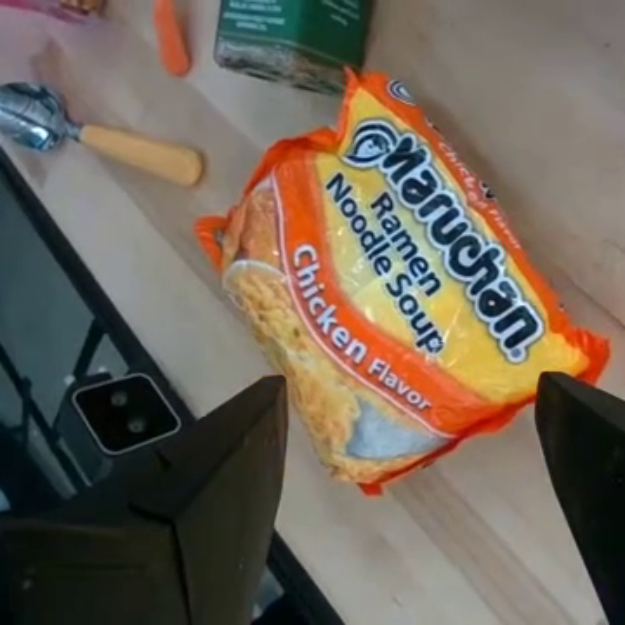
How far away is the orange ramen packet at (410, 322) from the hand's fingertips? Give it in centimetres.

7.5

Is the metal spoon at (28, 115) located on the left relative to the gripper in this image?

Yes

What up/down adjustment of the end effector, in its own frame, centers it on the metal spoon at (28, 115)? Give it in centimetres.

up: 4.6

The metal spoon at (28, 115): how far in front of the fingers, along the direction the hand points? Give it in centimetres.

26.9

